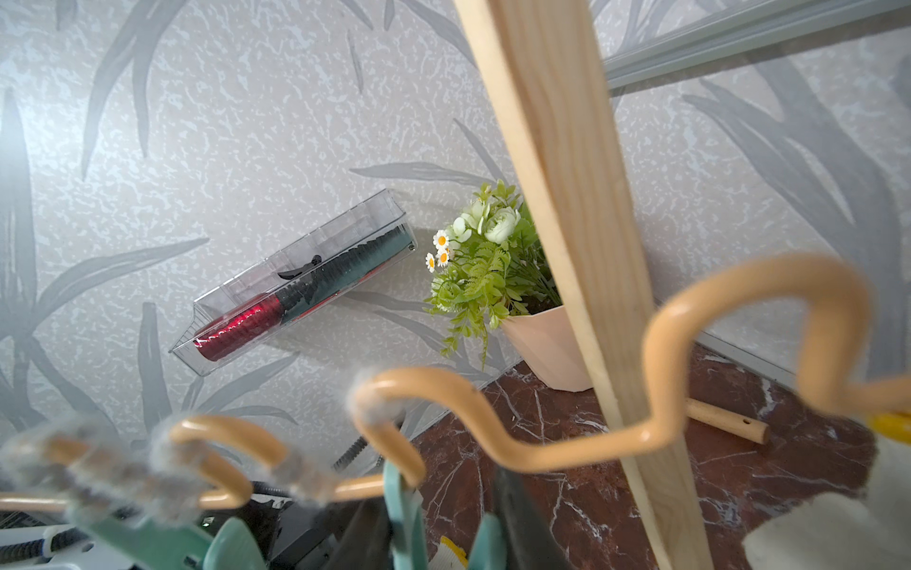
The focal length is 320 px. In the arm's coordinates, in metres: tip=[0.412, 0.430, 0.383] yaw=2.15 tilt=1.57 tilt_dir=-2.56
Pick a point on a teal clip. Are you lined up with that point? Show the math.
Teal clip: at (403, 505)
Spot straight below the gripper: (446, 469)
Offset right in the image: about -0.005 m
Offset up in the image: about -0.015 m
Image right, in the arm's axes = (cos(yaw), sin(yaw)) = (cos(2.15), sin(2.15)) = (-0.547, 0.837)
Image up, in the arm's axes = (-sin(yaw), cos(yaw)) = (-0.837, -0.547)
Move = offset right * image right + offset up * image up = -0.005 * (-0.547, 0.837) + (-0.015) * (-0.837, -0.547) = (0.015, 0.004) m
Target = tip + move = (0.412, 0.430) + (0.015, 0.004) = (0.427, 0.434) m
Length of the move = sqrt(0.015^2 + 0.004^2) = 0.016 m
Lined up (within 0.02 m)? 0.016 < 0.02, so yes
